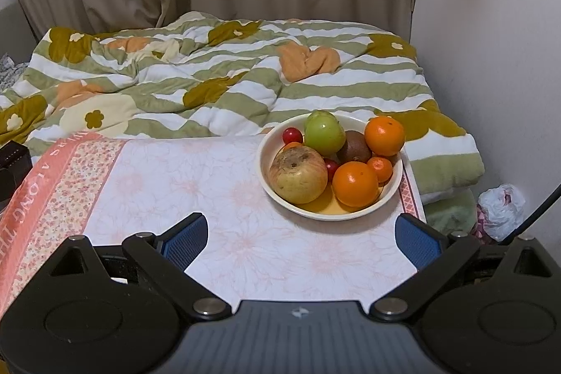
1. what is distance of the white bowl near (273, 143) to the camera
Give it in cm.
45.6 cm.
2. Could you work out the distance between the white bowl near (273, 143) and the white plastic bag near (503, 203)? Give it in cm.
65.1 cm.
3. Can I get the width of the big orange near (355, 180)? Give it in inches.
2.2 in.
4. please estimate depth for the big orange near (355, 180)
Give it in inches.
14.6 in.
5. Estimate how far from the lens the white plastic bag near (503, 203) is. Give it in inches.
27.2 in.
